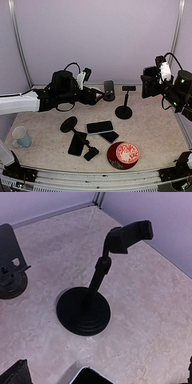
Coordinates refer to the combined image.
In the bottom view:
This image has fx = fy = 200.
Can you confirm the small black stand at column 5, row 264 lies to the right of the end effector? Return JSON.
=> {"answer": false}
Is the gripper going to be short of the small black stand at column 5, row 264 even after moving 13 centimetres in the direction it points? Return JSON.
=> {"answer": true}
